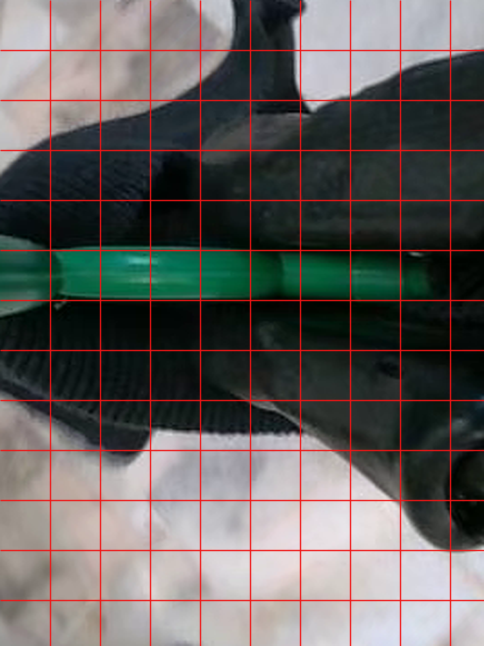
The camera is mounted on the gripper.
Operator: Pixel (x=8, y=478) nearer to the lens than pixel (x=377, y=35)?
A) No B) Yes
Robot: A
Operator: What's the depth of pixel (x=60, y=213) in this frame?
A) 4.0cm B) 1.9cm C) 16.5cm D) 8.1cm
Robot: D
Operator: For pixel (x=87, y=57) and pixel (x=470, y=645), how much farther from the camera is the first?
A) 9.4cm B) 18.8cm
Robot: B
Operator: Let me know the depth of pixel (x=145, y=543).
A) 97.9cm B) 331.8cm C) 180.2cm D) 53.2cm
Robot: A
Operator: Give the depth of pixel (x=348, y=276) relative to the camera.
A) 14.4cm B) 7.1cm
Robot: B
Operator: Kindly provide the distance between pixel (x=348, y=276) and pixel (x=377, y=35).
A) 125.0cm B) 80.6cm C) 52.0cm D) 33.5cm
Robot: B
